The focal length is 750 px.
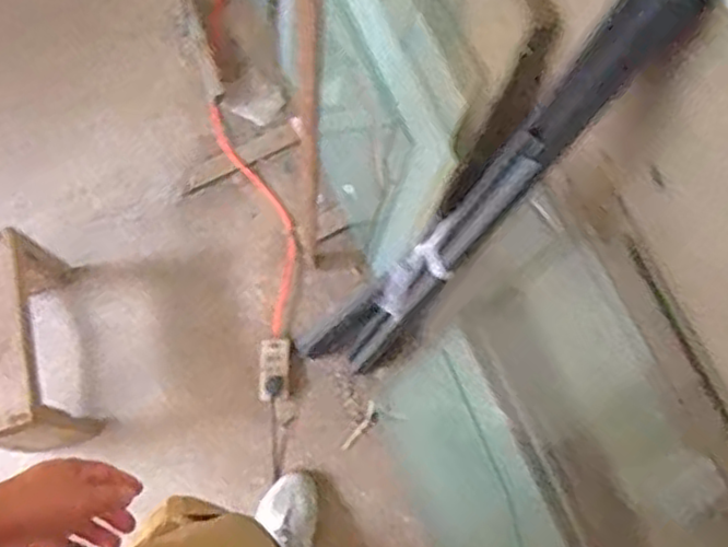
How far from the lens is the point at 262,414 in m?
1.468

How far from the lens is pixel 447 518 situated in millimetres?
1365

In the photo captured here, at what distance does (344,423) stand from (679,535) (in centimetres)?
61.5

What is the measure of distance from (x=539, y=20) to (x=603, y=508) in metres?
0.887

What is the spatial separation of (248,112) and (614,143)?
0.995 m

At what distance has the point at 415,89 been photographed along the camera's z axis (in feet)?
3.606

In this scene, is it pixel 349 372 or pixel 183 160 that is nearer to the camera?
pixel 349 372

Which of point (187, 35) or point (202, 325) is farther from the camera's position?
point (187, 35)

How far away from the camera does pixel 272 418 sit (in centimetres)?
146.8

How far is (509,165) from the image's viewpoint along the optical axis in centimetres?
78.8

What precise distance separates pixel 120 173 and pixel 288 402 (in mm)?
641

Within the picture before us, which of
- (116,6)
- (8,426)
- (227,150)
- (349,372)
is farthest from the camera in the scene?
(116,6)

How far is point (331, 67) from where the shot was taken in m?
1.672

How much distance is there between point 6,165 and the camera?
1.718 m

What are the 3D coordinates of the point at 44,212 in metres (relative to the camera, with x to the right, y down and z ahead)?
(-0.693, -0.132, 1.631)

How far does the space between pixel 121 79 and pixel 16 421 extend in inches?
33.51

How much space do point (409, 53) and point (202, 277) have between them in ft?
2.357

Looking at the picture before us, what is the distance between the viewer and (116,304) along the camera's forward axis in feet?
5.131

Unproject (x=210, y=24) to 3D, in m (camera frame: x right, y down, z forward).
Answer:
(-0.350, -0.566, 1.712)

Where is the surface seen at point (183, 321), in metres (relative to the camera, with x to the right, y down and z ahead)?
(-0.374, 0.098, 1.555)

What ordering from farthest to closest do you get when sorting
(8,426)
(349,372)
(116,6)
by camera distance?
1. (116,6)
2. (349,372)
3. (8,426)

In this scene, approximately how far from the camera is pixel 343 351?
4.850 ft
